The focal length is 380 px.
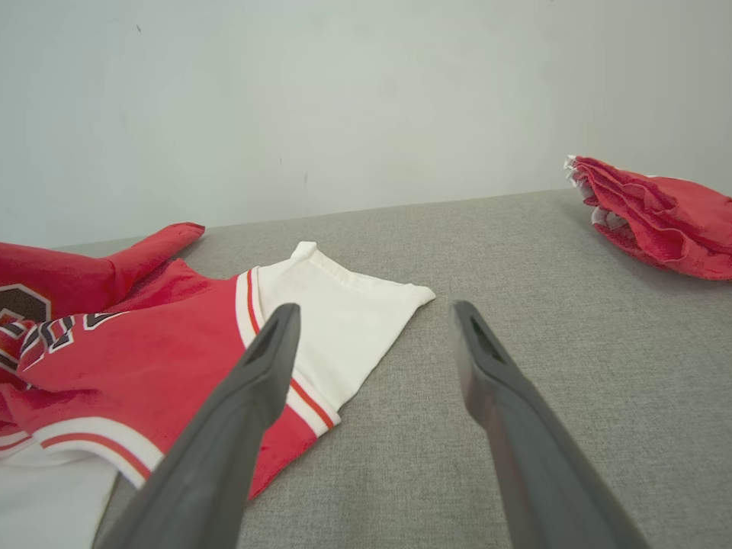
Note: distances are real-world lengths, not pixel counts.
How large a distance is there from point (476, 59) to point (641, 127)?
272 millimetres

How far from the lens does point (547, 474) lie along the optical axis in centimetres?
6.2

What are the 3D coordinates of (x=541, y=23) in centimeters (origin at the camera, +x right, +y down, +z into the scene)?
(23.3, -33.4, 47.5)

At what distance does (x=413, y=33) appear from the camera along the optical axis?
496 millimetres

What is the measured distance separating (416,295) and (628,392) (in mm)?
135

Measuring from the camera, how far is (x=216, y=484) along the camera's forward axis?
0.204ft

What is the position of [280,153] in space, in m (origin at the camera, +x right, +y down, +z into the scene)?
(-0.134, -0.191, 0.598)

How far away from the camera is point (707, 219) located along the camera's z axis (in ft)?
0.751

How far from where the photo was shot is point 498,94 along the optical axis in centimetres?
52.5

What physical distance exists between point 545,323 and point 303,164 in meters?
0.476

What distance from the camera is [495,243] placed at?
0.324m

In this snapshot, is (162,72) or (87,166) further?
(87,166)

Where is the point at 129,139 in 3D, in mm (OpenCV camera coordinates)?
(-376, -214, 605)

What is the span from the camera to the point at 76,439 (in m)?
0.182

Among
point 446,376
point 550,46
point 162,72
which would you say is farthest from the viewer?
point 162,72

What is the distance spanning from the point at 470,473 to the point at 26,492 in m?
0.229

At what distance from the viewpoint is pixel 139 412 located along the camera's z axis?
0.186 meters

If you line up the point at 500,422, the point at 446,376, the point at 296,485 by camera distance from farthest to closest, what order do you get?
the point at 446,376
the point at 296,485
the point at 500,422

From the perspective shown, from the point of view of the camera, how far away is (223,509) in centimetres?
6.3

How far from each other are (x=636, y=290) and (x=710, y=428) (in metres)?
0.106

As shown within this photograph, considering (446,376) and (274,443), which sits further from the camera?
(446,376)

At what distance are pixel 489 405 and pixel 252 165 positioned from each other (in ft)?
1.993
